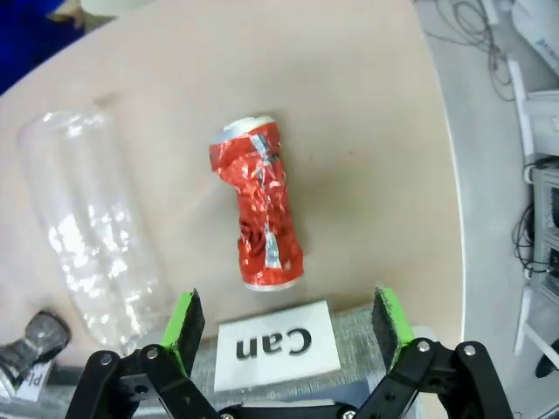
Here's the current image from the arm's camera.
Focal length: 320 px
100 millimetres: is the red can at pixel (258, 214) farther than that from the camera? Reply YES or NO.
YES
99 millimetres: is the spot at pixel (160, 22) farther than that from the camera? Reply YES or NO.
YES
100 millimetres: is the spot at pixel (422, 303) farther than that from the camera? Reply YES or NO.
YES
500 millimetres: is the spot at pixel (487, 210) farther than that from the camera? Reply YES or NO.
YES
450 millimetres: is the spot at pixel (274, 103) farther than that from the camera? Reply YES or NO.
NO
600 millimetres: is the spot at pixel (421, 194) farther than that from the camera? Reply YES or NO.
NO
